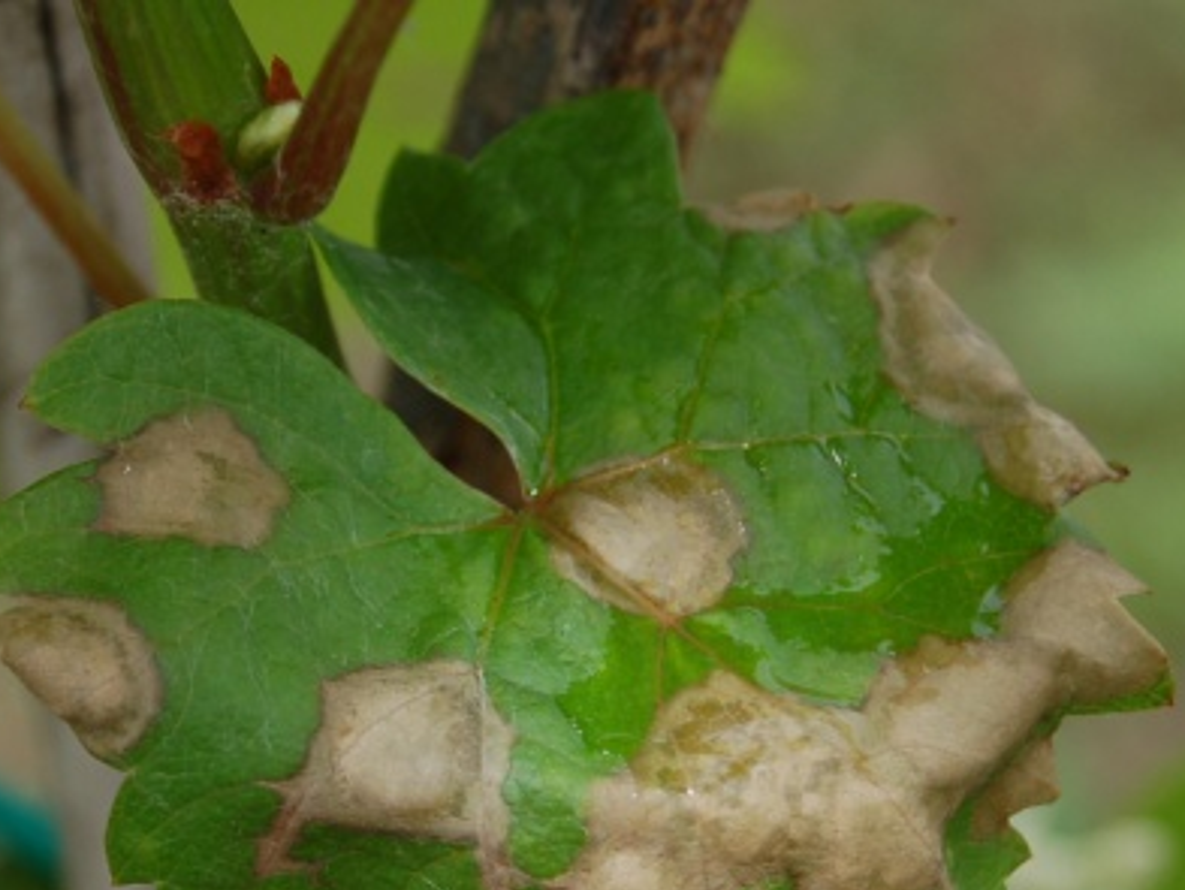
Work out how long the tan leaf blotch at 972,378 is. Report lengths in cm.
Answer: approx. 2.1 cm
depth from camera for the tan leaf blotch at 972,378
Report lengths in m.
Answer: approx. 0.242 m
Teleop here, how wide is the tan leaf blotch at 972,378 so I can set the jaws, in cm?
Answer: approx. 0.6 cm
